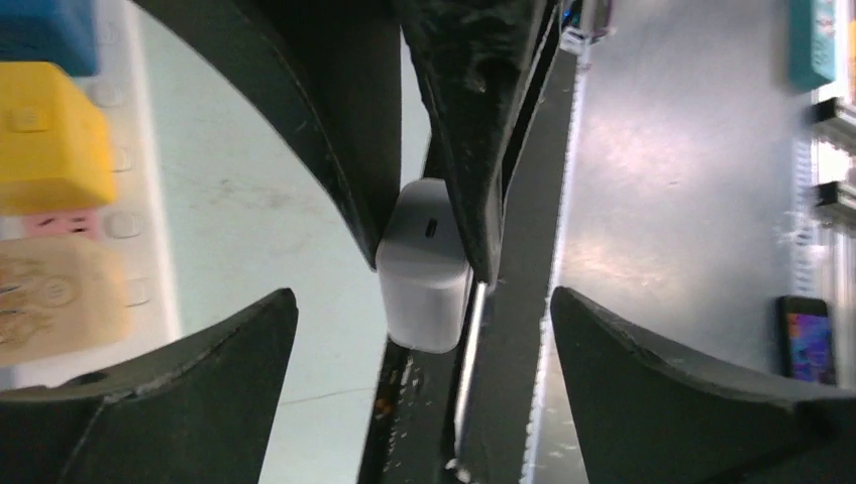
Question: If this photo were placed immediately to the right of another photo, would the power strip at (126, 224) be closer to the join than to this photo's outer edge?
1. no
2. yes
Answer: 2. yes

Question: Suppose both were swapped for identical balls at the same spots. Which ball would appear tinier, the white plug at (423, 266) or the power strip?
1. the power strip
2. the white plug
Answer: 1. the power strip

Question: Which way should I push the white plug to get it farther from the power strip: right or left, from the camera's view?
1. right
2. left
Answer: 1. right

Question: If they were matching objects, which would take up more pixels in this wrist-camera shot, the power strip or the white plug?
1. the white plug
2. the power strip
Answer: 1. the white plug

